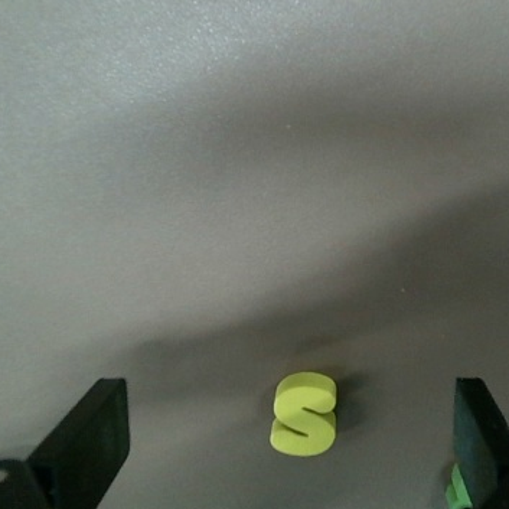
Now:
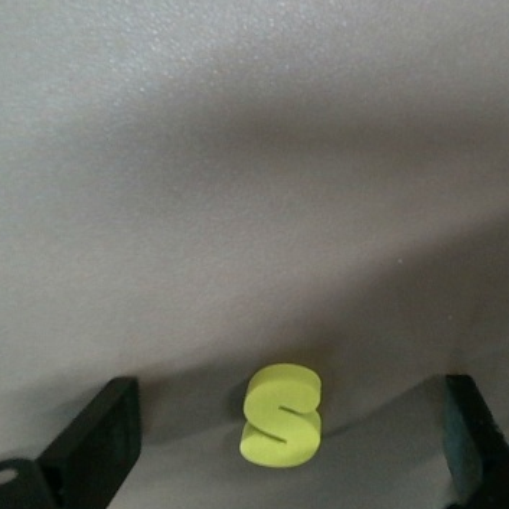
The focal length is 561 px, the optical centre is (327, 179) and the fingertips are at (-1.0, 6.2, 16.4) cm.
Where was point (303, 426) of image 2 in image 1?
[322, 424]
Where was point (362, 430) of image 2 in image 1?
[374, 425]
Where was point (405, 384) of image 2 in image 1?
[413, 383]
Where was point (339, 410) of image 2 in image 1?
[352, 409]
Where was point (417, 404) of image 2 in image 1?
[424, 402]
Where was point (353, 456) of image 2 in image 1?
[363, 447]
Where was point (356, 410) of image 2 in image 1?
[366, 409]
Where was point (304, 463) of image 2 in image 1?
[322, 453]
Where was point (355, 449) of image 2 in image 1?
[365, 441]
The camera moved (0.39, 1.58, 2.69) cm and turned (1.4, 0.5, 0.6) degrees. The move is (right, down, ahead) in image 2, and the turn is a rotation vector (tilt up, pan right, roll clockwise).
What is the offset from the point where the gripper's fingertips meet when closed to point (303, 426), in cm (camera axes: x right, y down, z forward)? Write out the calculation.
Same point in image 1: (322, 424)
Lens distortion: small
With the camera's turn undone = (322, 424) rotated by (-1.4, -0.5, -0.6) degrees = (320, 441)
Parallax in x = 320 - 303 = 17 px
Pixels from centre = 320 - 327 = -7 px
Depth = (focal length · move right - pixels from centre · move ahead) / parallax = (561 · 0.39 - (-7) · 2.69) / 17 = (218.79 - (-18.83)) / 17 = 237.62 / 17 = 14.0 cm
Right of the camera = (x - centre x) · depth / focal length = (303 - 327) · 14.0 / 561 = -0.6 cm
Down from the camera = (y - centre y) · depth / focal length = (426 - 179) · 14.0 / 561 = 6.2 cm
Offset = (right, down, depth) - fingertips = (-0.6, 6.2, 14.0) - (-1.0, 6.2, 16.4) = (0.4, 0.0, -2.4) cm
Between the fingers? yes
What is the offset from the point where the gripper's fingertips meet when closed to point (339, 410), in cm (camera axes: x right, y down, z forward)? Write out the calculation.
Same point in image 1: (352, 409)
Lens distortion: small
With the camera's turn undone = (352, 409) rotated by (-1.4, -0.5, -0.6) degrees = (350, 425)
Parallax in y = 425 - 410 = 15 px
Pixels from centre = 425 - 179 = 246 px
Depth = (focal length · move down - pixels from centre · move ahead) / parallax = (561 · 1.58 - 246 · 2.69) / 15 = (886.38 - 661.74) / 15 = 224.64 / 15 = 15.0 cm
Right of the camera = (x - centre x) · depth / focal length = (339 - 327) · 15.0 / 561 = 0.3 cm
Down from the camera = (y - centre y) · depth / focal length = (410 - 179) · 15.0 / 561 = 6.2 cm
Offset = (right, down, depth) - fingertips = (0.3, 6.2, 15.0) - (-1.0, 6.2, 16.4) = (1.3, 0.0, -1.4) cm
Between the fingers? yes
